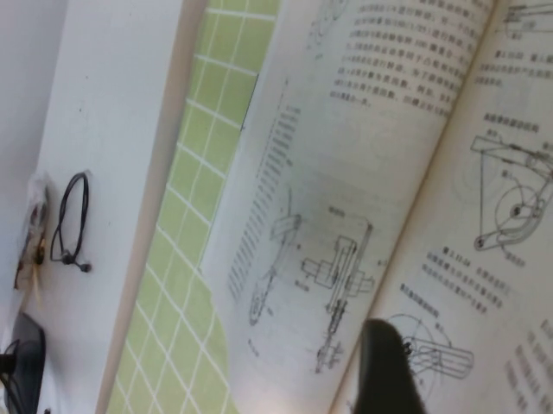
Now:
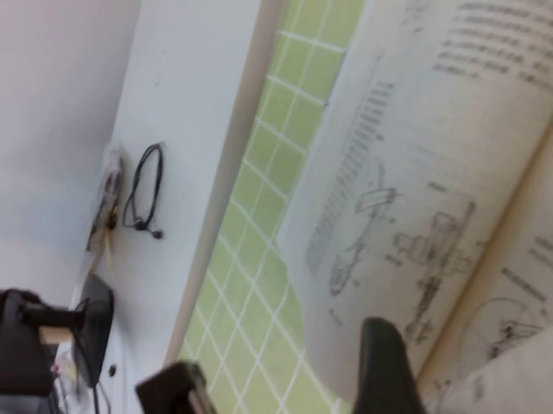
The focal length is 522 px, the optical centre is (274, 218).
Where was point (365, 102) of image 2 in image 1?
[276, 126]
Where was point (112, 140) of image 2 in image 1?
[37, 169]
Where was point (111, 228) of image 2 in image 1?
[38, 263]
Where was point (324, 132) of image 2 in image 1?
[242, 156]
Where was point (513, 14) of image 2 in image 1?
[396, 39]
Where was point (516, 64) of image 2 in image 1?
[401, 88]
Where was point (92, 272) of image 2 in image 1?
[22, 310]
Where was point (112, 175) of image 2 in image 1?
[38, 207]
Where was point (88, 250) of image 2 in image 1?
[16, 288]
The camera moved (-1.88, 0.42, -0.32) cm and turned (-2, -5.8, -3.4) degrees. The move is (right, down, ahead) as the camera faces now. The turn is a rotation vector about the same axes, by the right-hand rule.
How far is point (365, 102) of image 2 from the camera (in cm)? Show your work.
Same point in image 1: (276, 126)
Lens distortion: small
With the camera's turn undone = (276, 126) rotated by (2, 5.8, 3.4) degrees = (335, 108)
Disparity in x = 335 - 365 = -30 px
Pixels from centre = 335 - 274 = 61 px
Depth = (focal length * move right - pixels from centre * move ahead) / disparity = (522 * (-1.88) - 61 * (-0.32)) / (-30) = (-981.36 - (-19.52)) / (-30) = -961.84 / (-30) = 32.1 cm
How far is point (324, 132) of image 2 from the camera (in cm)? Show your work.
Same point in image 1: (242, 156)
Lens distortion: small
With the camera's turn undone = (242, 156) rotated by (2, 5.8, 3.4) degrees = (299, 137)
Disparity in x = 299 - 324 = -25 px
Pixels from centre = 299 - 274 = 25 px
Depth = (focal length * move right - pixels from centre * move ahead) / disparity = (522 * (-1.88) - 25 * (-0.32)) / (-25) = (-981.36 - (-8)) / (-25) = -973.36 / (-25) = 38.9 cm
